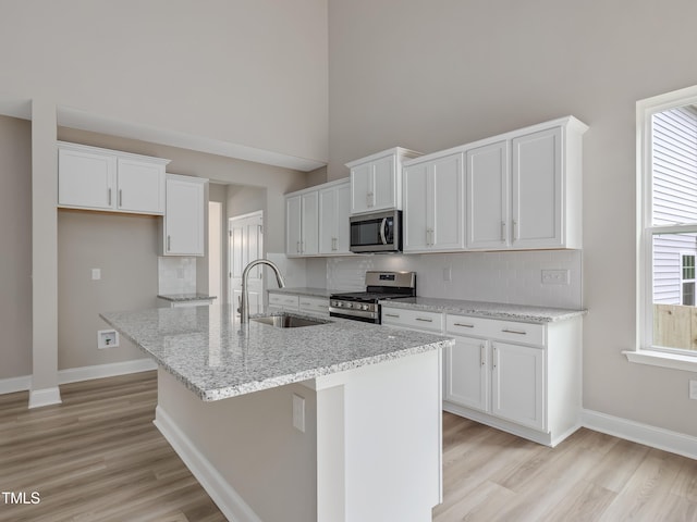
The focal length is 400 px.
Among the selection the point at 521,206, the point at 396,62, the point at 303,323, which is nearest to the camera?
the point at 303,323

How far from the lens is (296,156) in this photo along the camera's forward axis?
5191 mm

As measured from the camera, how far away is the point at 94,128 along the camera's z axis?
412 cm

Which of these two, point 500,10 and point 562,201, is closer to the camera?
point 562,201

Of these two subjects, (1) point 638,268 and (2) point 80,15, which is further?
(2) point 80,15

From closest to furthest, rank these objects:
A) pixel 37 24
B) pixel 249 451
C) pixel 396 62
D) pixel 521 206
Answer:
pixel 249 451, pixel 521 206, pixel 37 24, pixel 396 62

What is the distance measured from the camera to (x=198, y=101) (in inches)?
171

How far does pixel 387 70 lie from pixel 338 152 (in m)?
1.18

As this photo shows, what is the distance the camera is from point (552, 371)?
265 cm

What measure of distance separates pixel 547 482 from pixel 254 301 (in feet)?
17.8

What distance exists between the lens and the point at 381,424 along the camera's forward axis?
161 centimetres

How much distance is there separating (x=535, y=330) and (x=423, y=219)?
1.44 m

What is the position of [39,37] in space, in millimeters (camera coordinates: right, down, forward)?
(-2666, -1932, 3479)

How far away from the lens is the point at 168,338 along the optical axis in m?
1.76

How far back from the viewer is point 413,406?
5.71 feet

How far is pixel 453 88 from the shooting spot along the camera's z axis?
12.9 ft

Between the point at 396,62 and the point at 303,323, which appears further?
the point at 396,62

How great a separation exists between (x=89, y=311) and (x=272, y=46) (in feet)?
12.2

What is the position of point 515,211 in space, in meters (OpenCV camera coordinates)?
(1.23, -0.36, 2.96)

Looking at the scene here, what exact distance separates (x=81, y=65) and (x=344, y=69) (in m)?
2.96

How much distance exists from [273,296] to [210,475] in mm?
3522

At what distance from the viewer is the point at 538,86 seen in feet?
10.7

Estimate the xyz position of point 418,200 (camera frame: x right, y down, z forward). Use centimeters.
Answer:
(65, -56, 371)
